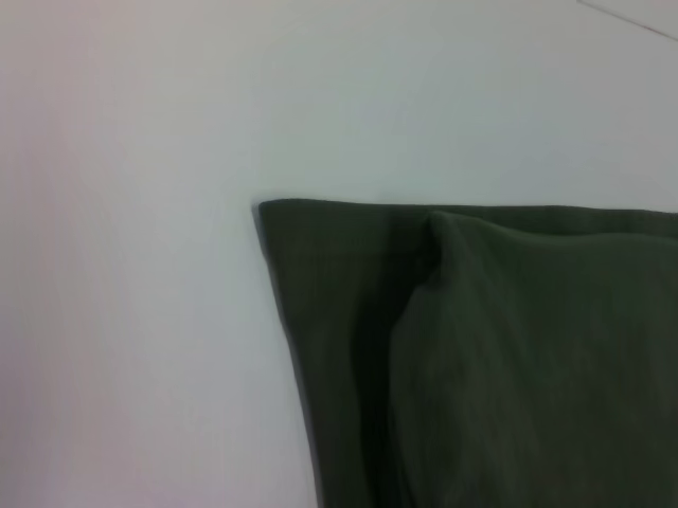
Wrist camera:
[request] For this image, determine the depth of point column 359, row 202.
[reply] 231 millimetres
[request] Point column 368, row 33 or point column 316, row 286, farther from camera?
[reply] point column 368, row 33
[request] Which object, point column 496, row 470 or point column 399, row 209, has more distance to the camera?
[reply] point column 399, row 209
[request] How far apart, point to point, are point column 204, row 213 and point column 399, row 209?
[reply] 73 millimetres
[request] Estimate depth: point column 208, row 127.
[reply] 215 millimetres
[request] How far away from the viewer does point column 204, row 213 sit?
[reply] 202 millimetres
